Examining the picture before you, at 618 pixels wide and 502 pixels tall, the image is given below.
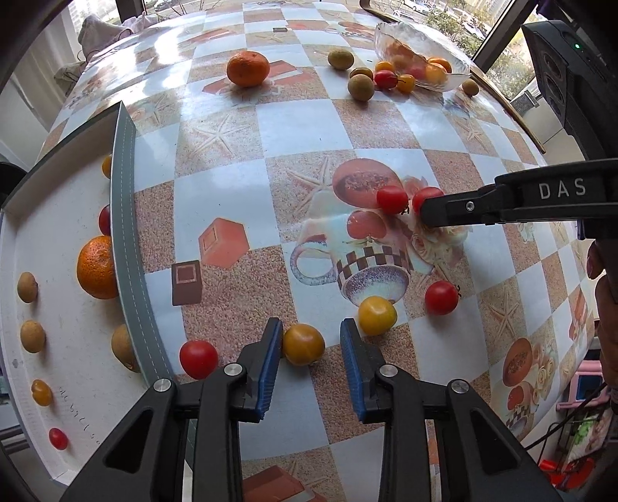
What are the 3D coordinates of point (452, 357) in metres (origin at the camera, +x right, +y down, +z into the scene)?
(0.096, 0.064, 0.133)

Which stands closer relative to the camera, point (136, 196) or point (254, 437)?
point (254, 437)

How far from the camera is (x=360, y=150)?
161mm

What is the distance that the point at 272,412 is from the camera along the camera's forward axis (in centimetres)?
11.4

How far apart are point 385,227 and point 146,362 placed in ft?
0.512

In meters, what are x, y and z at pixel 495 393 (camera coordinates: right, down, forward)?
(0.149, 0.105, 0.128)

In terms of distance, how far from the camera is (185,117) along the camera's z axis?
152mm

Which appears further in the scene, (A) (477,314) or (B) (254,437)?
(A) (477,314)

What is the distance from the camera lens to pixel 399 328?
13.4 cm

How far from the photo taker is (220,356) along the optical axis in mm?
118

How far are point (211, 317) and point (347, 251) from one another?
0.087 meters

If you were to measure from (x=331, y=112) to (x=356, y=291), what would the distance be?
145mm

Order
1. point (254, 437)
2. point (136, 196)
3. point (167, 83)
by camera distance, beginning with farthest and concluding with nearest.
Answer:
point (167, 83), point (136, 196), point (254, 437)

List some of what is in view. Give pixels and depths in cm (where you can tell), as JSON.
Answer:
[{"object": "yellow cherry tomato", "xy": [303, 345], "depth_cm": 11.0}, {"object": "mandarin", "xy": [97, 267]}, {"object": "white tray", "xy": [66, 239]}, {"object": "red tomato", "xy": [198, 358], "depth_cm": 10.2}]

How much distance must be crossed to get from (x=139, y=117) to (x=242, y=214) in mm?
163

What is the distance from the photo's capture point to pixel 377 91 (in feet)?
0.608

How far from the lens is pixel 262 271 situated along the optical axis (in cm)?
13.2

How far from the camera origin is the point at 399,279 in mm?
141
